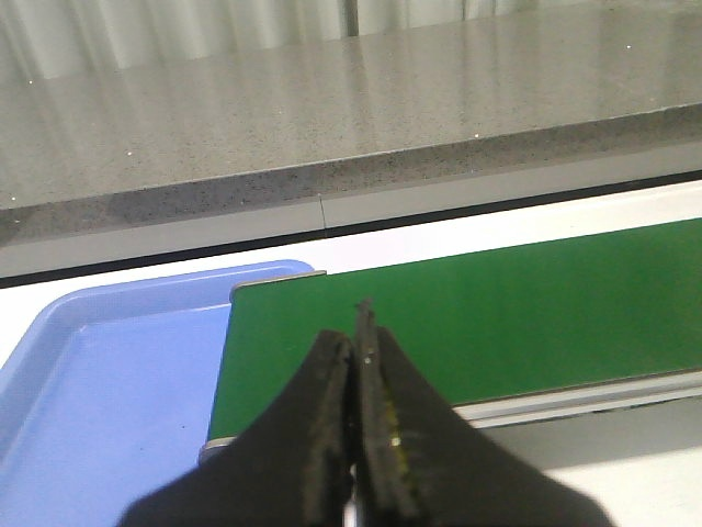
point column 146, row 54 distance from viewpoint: 107.3 cm
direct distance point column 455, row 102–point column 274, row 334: 43.8 cm
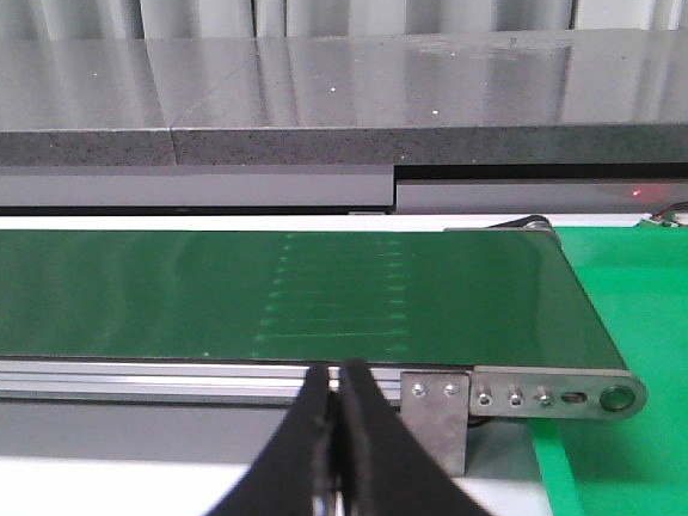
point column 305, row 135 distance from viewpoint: 57.8 cm
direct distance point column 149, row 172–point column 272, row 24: 69.0 cm
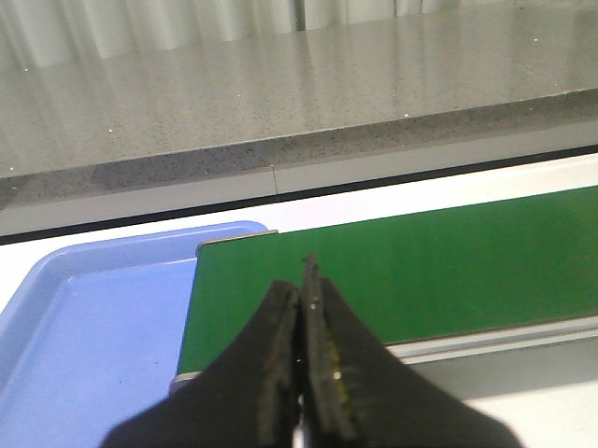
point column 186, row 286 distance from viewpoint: 49.0 cm
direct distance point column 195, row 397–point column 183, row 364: 27.3 cm
